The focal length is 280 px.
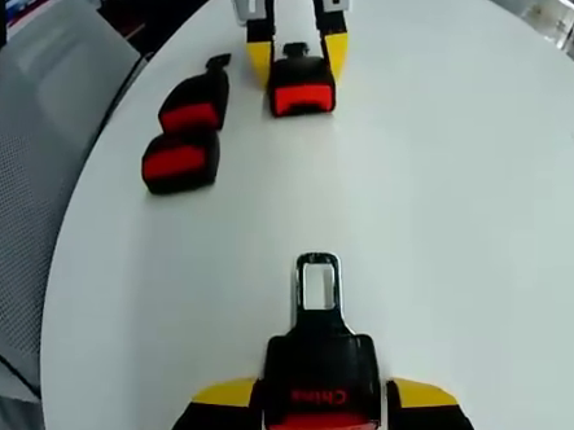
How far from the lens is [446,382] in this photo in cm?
11.0

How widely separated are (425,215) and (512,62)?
0.439 meters

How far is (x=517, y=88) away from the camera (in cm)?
25.8

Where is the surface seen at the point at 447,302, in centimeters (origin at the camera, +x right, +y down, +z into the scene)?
(9.2, 4.9, 13.3)

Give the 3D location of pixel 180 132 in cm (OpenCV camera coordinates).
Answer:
(-7.7, -6.0, 18.2)

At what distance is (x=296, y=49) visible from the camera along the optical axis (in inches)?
11.00

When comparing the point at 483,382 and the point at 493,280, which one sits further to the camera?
the point at 493,280

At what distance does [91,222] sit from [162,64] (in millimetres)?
261

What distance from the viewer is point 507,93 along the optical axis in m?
0.246

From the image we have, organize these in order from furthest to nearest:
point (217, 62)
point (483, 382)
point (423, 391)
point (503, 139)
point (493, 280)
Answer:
point (217, 62), point (503, 139), point (493, 280), point (483, 382), point (423, 391)

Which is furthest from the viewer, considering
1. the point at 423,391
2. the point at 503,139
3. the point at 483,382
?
the point at 503,139

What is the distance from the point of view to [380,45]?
29.7 cm

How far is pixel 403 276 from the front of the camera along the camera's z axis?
14.5 centimetres

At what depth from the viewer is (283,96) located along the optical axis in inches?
8.01

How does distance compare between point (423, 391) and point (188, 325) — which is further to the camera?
point (188, 325)

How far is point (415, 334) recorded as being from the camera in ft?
0.417

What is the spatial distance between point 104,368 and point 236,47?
375 mm

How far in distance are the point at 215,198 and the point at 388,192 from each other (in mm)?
116

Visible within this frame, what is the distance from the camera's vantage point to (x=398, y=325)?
131mm

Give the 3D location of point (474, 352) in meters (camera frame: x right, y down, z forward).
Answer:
(0.107, 0.076, 0.115)

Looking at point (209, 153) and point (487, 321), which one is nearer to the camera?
point (487, 321)

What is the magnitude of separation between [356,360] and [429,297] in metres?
0.064

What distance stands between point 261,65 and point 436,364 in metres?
0.260
